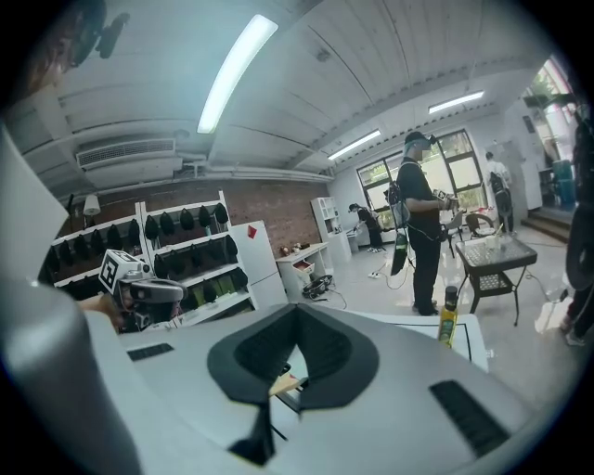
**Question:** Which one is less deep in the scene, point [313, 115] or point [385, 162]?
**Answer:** point [313, 115]

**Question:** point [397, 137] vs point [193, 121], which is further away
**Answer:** point [397, 137]

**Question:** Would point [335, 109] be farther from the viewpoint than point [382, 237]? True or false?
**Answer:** false

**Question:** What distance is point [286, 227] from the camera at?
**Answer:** 316cm

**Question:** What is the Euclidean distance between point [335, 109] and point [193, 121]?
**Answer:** 205cm

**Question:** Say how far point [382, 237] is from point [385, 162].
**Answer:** 216cm

